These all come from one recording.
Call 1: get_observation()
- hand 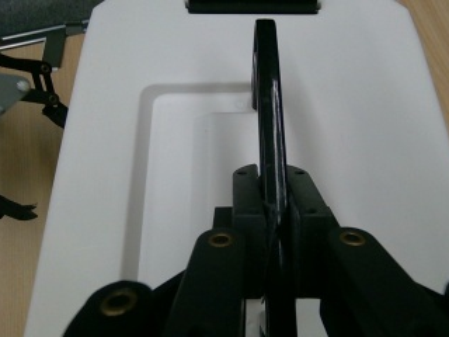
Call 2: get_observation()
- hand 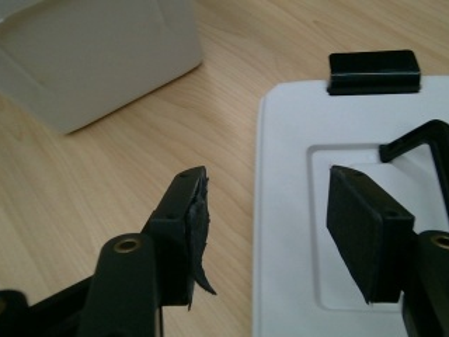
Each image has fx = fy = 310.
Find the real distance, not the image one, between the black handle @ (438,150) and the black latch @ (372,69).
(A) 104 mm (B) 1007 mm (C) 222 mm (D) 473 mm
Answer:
(A)
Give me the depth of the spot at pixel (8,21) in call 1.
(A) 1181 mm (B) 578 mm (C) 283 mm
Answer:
(A)
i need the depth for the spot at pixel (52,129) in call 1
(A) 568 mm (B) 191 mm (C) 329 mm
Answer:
(C)
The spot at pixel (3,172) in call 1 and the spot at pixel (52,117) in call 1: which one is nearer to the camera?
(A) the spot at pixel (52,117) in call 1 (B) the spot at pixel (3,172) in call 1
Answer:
(A)
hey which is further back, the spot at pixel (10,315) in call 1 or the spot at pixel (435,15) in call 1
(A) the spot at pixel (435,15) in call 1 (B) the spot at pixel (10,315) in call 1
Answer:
(A)
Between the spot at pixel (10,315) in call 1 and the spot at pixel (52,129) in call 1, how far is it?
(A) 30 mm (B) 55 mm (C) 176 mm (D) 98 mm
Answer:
(C)
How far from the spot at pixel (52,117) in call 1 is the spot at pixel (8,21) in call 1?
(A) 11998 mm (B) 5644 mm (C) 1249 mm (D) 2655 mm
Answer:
(C)
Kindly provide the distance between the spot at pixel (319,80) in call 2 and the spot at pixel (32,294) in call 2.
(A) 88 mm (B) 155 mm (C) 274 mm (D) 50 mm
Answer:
(C)
